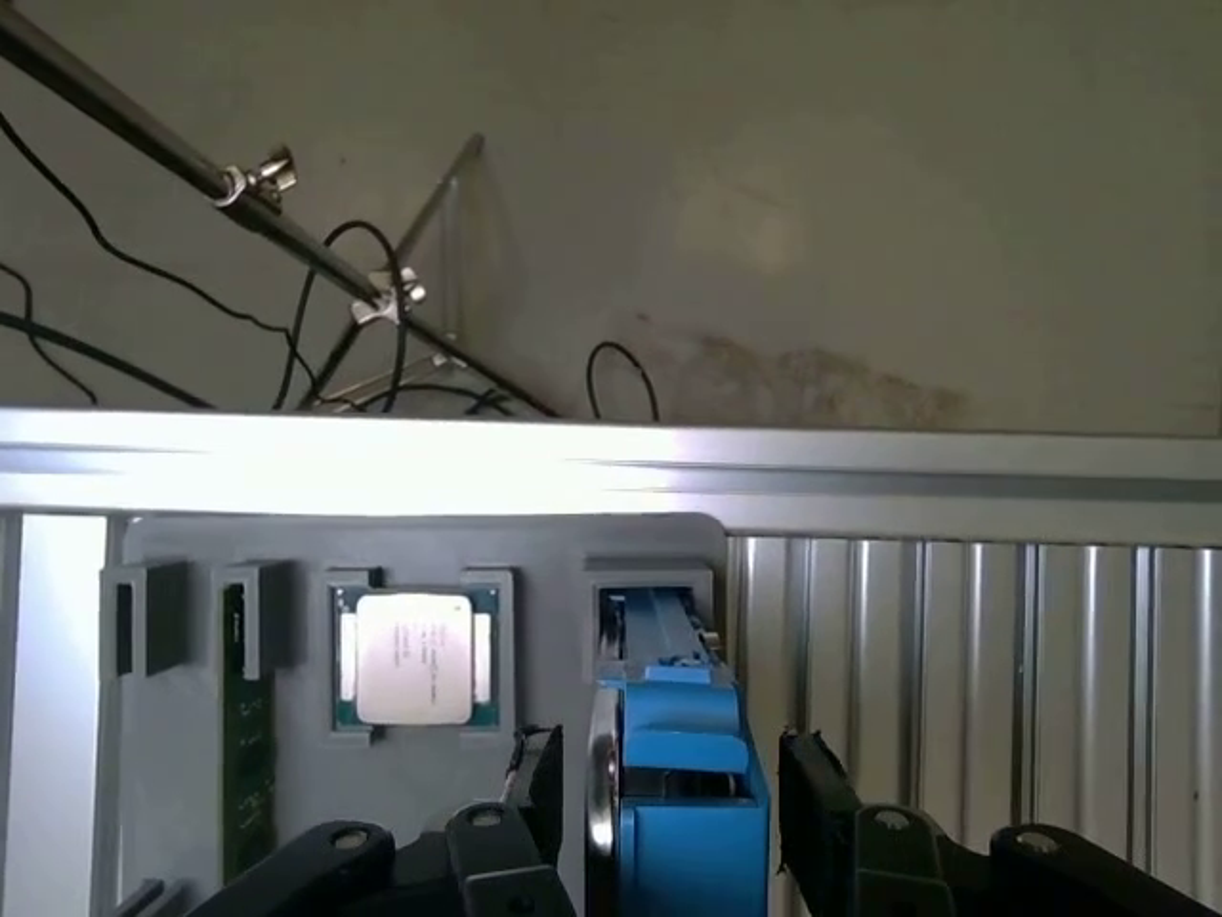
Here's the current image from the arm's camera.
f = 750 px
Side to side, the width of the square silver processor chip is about 0.044 m.
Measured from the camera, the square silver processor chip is 0.239 m away.
